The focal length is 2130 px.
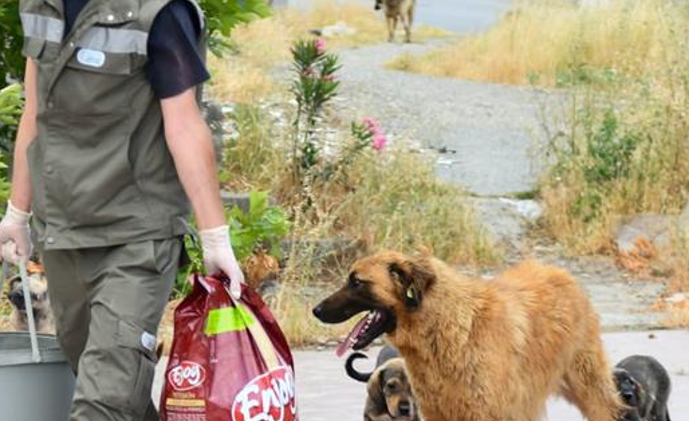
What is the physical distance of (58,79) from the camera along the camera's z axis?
6266mm

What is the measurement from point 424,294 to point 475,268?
672 centimetres

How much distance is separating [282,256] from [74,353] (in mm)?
6688

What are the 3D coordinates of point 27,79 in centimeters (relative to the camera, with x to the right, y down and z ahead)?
(-98, -40, 655)

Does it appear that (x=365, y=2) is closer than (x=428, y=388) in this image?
No

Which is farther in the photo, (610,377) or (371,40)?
(371,40)

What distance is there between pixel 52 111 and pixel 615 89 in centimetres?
1104

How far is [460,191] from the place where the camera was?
15.1m

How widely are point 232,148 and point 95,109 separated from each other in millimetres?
8156

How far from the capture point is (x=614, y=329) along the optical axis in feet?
40.7

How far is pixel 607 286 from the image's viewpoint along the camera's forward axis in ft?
46.5

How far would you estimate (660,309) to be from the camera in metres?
13.2

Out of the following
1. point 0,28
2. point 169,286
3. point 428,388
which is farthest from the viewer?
point 0,28

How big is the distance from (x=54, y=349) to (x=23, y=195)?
51 centimetres

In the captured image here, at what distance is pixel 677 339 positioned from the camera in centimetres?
1226

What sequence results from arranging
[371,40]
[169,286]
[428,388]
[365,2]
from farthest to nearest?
1. [365,2]
2. [371,40]
3. [428,388]
4. [169,286]

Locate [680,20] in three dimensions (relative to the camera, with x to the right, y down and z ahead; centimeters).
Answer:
(265, -150, 1710)

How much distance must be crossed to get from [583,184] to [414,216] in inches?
74.8

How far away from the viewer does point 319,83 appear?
45.3 ft

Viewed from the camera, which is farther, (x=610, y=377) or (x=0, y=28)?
(x=0, y=28)

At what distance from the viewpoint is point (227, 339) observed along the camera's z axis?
6216 mm

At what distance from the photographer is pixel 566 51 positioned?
23581mm

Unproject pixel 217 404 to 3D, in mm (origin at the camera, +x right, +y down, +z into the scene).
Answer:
(-366, 559, 6145)
